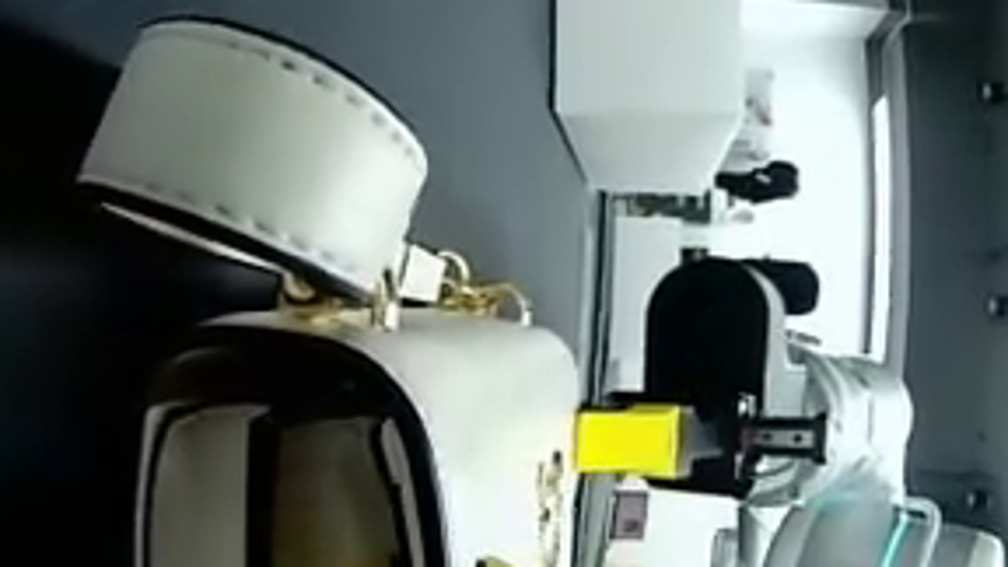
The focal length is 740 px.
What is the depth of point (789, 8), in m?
4.993
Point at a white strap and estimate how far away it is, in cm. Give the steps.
Location: (257, 155)
Edges: (228, 239), (309, 49)
Apparent size = √((309 - 228)² + (239 - 49)²) = 207 px
True size ≈ 2.4 cm
Distance from the camera = focal length · true size / apparent size = 740 · 2.4 / 207 = 8.6 cm
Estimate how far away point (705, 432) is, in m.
0.325
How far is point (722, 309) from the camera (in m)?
0.346
